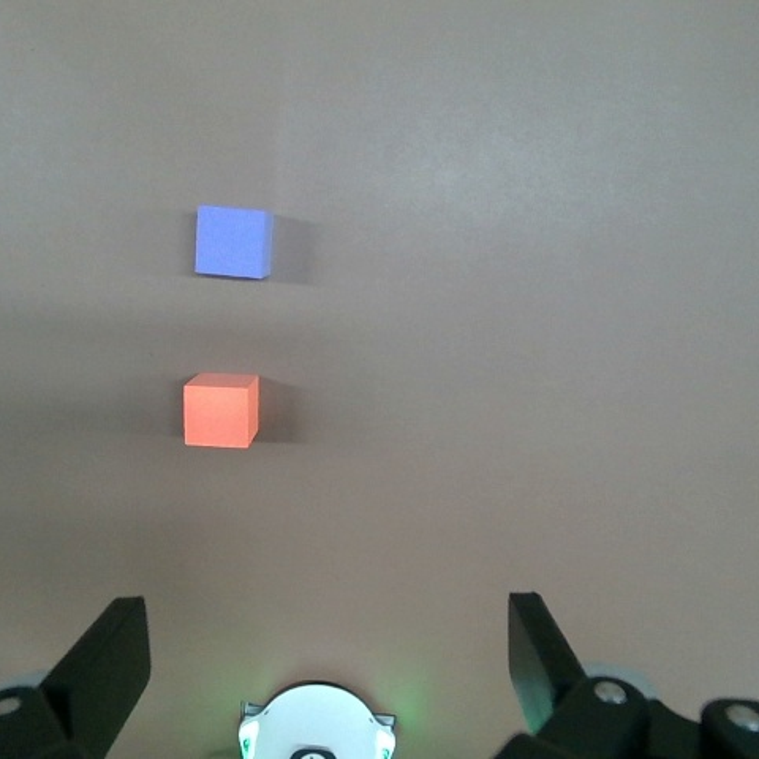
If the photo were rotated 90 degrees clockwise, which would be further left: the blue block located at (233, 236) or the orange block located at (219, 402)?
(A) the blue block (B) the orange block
(B)
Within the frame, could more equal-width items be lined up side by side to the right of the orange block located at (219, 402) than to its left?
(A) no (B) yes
(B)
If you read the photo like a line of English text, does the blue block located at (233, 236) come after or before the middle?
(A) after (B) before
(B)
